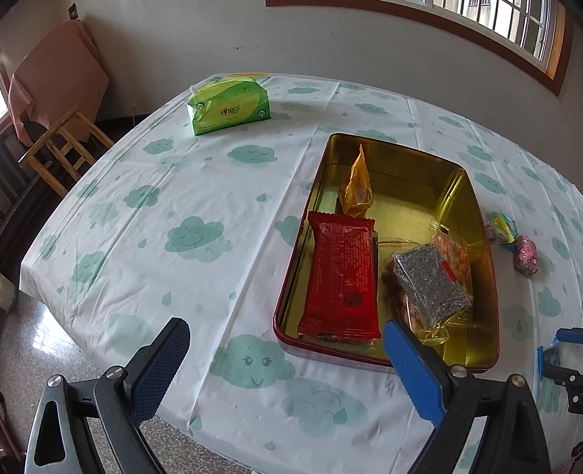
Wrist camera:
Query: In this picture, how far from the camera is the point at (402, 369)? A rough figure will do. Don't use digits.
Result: eighty-four millimetres
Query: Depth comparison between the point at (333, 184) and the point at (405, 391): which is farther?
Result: the point at (333, 184)
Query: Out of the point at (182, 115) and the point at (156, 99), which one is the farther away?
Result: the point at (156, 99)
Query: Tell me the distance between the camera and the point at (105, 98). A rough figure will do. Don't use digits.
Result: one thousand five hundred three millimetres
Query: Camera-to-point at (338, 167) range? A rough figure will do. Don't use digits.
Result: three hundred one millimetres
